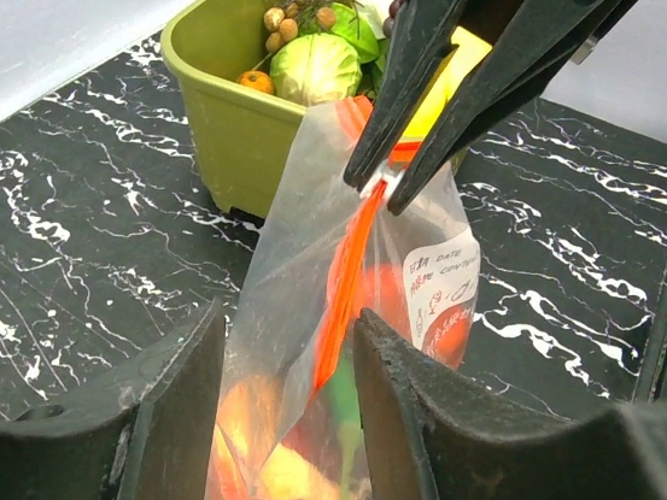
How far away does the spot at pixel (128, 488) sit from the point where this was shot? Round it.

about 7 cm

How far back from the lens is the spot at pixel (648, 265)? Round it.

about 54 cm

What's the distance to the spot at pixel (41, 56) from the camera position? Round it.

about 62 cm

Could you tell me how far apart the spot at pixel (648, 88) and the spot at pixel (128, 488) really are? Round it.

about 80 cm

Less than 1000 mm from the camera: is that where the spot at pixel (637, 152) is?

yes

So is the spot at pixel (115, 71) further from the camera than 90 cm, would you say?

no

